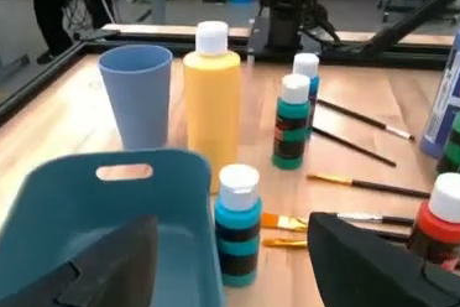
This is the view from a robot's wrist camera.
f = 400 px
**Question:** Splitting the picture with one vertical line so the white cap near x=458, y=192 and the small teal-banded bottle near x=238, y=203 land on different sides, which side gets the small teal-banded bottle near x=238, y=203: left or right?
**Answer:** left

**Question:** If the blue cup slid steadily leftward across the picture while the small teal-banded bottle near x=238, y=203 stayed put, would their side-to-side gap shrink at first?
**Answer:** no

**Question:** In a nearest-first ordering of the blue cup and the white cap near x=458, y=192 by distance from the camera, would placing the white cap near x=458, y=192 first be correct or wrong?
**Answer:** correct

**Question:** The blue cup would end up on which side, left or right, if the picture were turned through 360°?
**Answer:** left

**Question:** If a torch held at the camera lights two identical objects, which ends up lit more weakly, the white cap near x=458, y=192 or the blue cup?
**Answer:** the blue cup

**Question:** Is a leftward sweep from the image centre the one that risks meeting the white cap near x=458, y=192?
**Answer:** no

